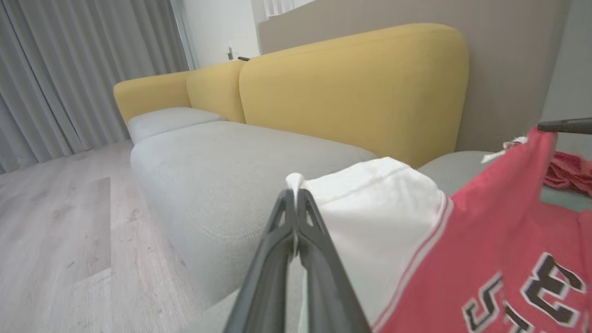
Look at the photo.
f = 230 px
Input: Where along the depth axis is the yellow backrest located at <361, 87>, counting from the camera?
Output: About 72.5 centimeters
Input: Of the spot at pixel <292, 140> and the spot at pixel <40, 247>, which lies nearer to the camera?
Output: The spot at pixel <292, 140>
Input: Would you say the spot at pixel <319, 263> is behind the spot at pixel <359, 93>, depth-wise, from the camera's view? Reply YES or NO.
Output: NO
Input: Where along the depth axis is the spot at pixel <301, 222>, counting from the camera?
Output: About 8.4 centimeters
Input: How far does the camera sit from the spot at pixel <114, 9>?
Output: About 243.9 centimeters
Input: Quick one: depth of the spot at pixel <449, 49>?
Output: About 62.1 centimeters
